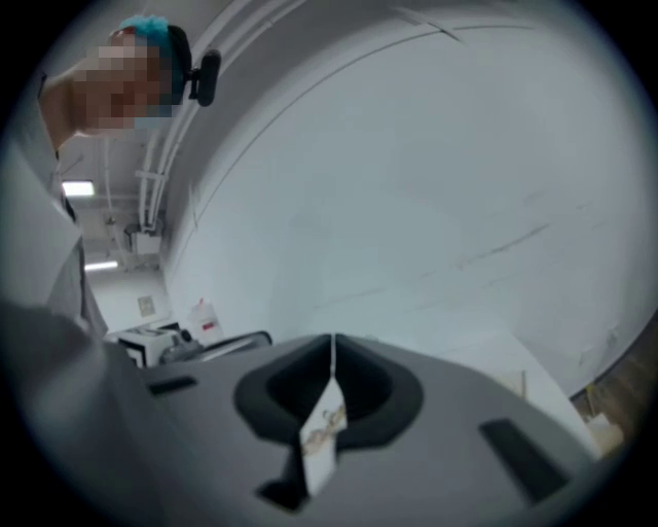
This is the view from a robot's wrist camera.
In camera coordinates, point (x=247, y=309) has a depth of 38.4 inches.
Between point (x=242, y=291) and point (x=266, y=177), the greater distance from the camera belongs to point (x=242, y=291).
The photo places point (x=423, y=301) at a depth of 19.3 inches.
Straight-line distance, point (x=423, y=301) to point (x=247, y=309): 41.5 inches.
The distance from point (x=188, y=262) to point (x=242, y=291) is 52.6 inches.
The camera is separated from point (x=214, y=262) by 45.5 inches.
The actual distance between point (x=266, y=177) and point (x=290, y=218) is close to 12.3 inches.
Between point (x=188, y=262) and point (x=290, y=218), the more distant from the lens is point (x=188, y=262).
